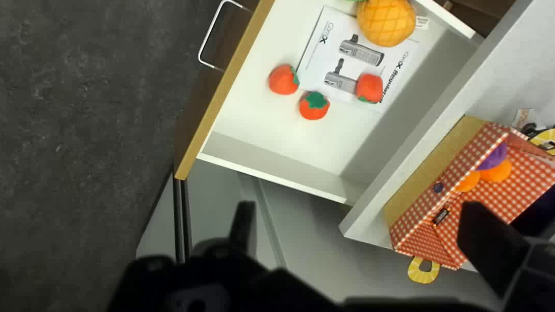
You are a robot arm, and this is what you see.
What's the range from the camera to pixel (473, 105)? Round it. Tell me briefly.
It's roughly 24 inches from the lens.
What's the 3D distance the printed sheet near (333, 35) to the plush pineapple near (386, 16)? Round it. Tell me briefly.
Best guess: 4 inches.
Please report the distance between the lens and pixel (306, 19). Round it. Tell me briefly.
Pixel (306, 19) sits about 25 inches away.
How far away does the printed sheet near (333, 35) sit from the point where this was shot? Round it. Tell me briefly.
Depth: 26 inches.
Which object has the greater depth, pixel (171, 98) or the plush pineapple near (386, 16)? Tell me briefly.
Looks like pixel (171, 98).
whats closer to the camera pixel (254, 273) or pixel (145, 16)
Tell me briefly.
It's pixel (254, 273).
